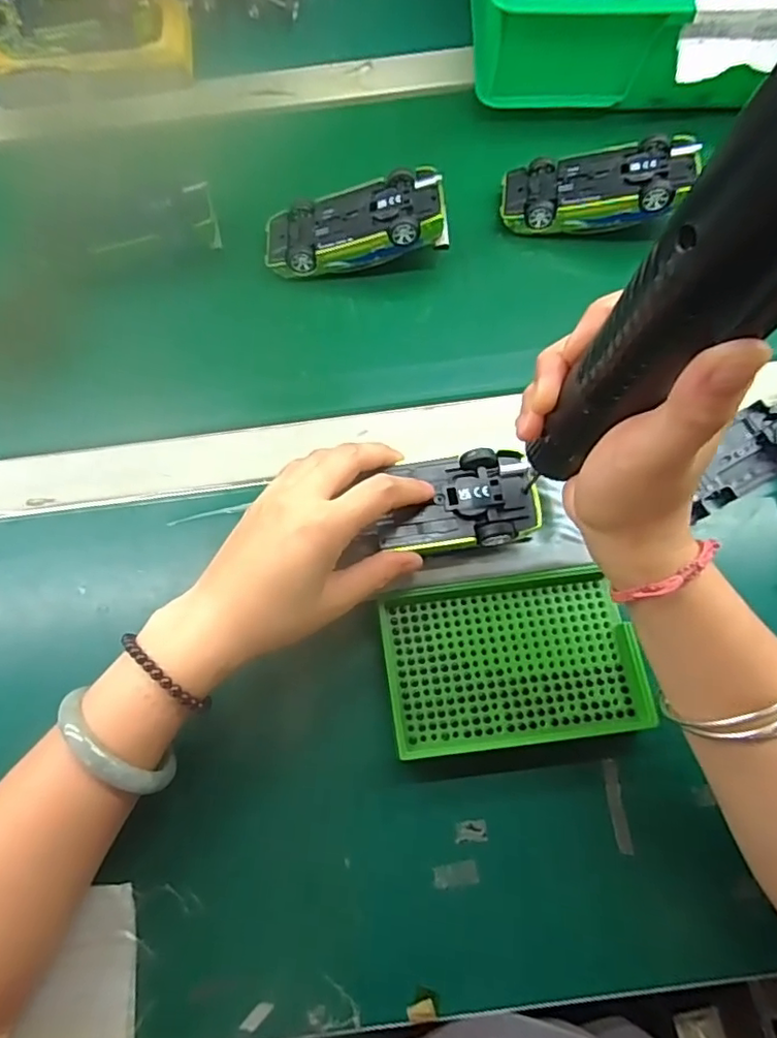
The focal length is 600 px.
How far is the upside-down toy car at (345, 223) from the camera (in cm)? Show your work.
Edges: (265, 255), (445, 204)
Real size ≈ 13.8 cm
Size in the image = √((445 - 265)² + (255 - 204)²) = 187 px
Distance from the camera = focal length × real size / size in the image = 600 × 13.8 / 187 = 44.3 cm
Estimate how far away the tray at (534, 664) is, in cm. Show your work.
Edges: (387, 682), (639, 645)
Real size ≈ 14.5 cm
Size in the image = √((639 - 387)² + (682 - 645)²) = 255 px
Distance from the camera = focal length × real size / size in the image = 600 × 14.5 / 255 = 34.1 cm
